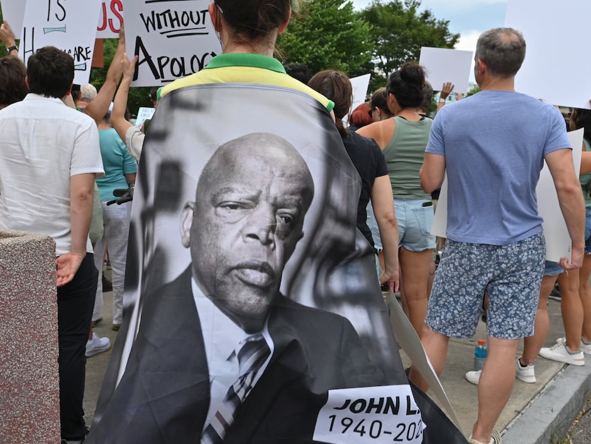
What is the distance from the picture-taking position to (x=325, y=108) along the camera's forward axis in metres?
2.02

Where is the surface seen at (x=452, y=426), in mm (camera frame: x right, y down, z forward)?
(455, 593, 2171)

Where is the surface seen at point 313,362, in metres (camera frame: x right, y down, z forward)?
(0.05, 0.37, 1.92)

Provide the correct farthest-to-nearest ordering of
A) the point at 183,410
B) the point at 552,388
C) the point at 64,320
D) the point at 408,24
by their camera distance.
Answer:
the point at 408,24, the point at 552,388, the point at 64,320, the point at 183,410

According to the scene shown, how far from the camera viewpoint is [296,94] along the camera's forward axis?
77.3 inches

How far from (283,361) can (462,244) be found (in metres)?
2.09

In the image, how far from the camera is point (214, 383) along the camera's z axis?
1.82 metres

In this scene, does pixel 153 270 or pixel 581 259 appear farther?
pixel 581 259

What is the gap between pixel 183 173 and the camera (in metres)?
1.91

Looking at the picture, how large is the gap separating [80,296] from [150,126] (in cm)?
179

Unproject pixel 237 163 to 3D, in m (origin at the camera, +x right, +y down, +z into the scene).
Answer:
(-0.15, -0.15, 1.89)

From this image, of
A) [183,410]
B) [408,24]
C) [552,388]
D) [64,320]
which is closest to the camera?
[183,410]

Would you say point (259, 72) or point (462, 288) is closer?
point (259, 72)

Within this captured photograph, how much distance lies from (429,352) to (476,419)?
0.69m

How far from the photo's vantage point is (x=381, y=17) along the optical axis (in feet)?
217

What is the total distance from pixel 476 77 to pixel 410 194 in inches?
46.6

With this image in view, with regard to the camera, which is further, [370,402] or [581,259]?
[581,259]

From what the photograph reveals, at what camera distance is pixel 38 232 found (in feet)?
10.8

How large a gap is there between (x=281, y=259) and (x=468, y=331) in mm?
2156

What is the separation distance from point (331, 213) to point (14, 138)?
6.52ft

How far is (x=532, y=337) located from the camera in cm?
495

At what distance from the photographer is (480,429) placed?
3.81m

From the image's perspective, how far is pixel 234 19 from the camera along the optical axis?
79.5 inches
